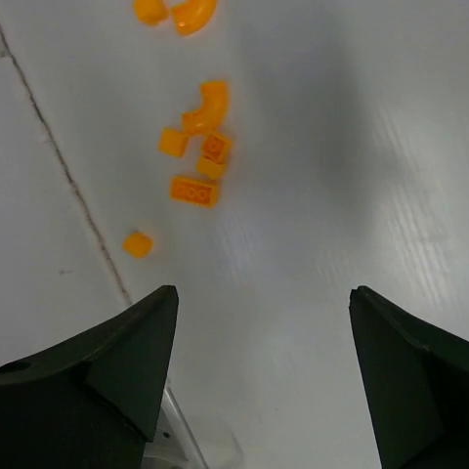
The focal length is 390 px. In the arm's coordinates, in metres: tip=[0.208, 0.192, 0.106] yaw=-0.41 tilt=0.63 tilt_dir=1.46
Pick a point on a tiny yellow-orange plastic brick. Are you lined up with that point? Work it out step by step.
Tiny yellow-orange plastic brick: at (188, 190)
Going straight down, the gripper lands at: (301, 226)
Offset right in the picture ≈ -0.078 m
Offset up in the picture ≈ 0.025 m
Picture right, in the arm's axes = (cos(yaw), sin(yaw)) = (cos(-0.41), sin(-0.41)) = (0.917, -0.399)
Picture up, in the arm's axes = (-sin(yaw), cos(yaw)) = (0.399, 0.917)
Move = offset right × picture right + offset up × picture up = -0.078 × (0.917, -0.399) + 0.025 × (0.399, 0.917) = (-0.062, 0.054) m
Target = tip + move = (0.208, 0.192) + (-0.062, 0.054) = (0.146, 0.246) m
Distance to move = √((-0.062)² + 0.054²) = 0.082 m
Lined up (within 0.02 m)? 0.082 ≥ 0.02, so no
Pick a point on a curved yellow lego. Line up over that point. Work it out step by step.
Curved yellow lego: at (205, 119)
Going straight down, the gripper lands at: (301, 226)
Offset right in the picture ≈ -0.065 m
Offset up in the picture ≈ 0.071 m
Picture right, in the arm's axes = (cos(yaw), sin(yaw)) = (cos(-0.41), sin(-0.41)) = (0.917, -0.399)
Picture up, in the arm's axes = (-sin(yaw), cos(yaw)) = (0.399, 0.917)
Move = offset right × picture right + offset up × picture up = -0.065 × (0.917, -0.399) + 0.071 × (0.399, 0.917) = (-0.031, 0.091) m
Target = tip + move = (0.208, 0.192) + (-0.031, 0.091) = (0.177, 0.283) m
Distance to move = √((-0.031)² + 0.091²) = 0.096 m
Lined up to begin with (within 0.02 m)? 0.096 ≥ 0.02, so no
